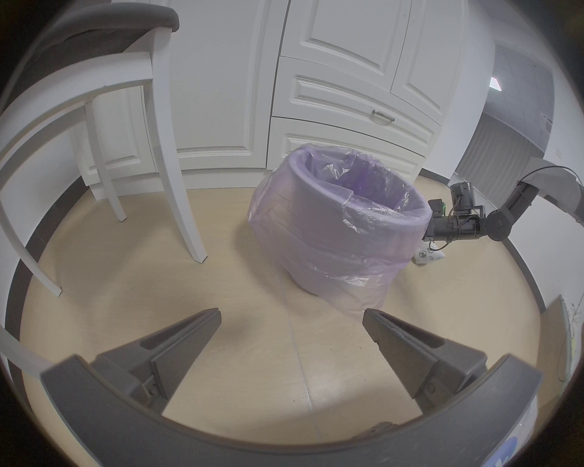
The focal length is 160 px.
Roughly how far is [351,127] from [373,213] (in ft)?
1.67

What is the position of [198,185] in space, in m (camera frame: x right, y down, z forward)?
(-0.352, -0.182, 0.527)

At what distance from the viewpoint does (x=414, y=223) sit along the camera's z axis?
0.14m

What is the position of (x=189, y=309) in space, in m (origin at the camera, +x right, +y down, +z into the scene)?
(-0.199, 0.149, 0.257)

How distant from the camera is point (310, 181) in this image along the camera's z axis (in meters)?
0.16

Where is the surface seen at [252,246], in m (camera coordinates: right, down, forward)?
(-0.098, 0.032, 0.392)

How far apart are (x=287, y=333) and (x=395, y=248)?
0.23 metres

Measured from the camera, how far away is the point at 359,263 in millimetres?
164

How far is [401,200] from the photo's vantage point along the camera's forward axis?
0.24 m

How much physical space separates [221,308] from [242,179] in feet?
1.48

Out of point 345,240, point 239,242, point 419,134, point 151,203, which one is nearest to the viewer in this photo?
point 345,240

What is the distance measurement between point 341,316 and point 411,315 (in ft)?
0.65

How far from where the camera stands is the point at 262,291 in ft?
1.03

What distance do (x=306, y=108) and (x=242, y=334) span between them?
0.61 m

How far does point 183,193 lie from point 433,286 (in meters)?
0.67

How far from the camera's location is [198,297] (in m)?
0.28

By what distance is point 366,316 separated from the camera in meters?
0.08

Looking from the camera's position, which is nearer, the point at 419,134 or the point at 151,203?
the point at 151,203

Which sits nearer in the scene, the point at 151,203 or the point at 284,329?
the point at 284,329

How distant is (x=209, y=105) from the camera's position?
34.1 centimetres

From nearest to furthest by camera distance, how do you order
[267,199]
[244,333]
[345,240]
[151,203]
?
1. [345,240]
2. [267,199]
3. [244,333]
4. [151,203]

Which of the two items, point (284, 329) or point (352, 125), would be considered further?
point (352, 125)

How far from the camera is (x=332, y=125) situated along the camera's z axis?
46.0 centimetres
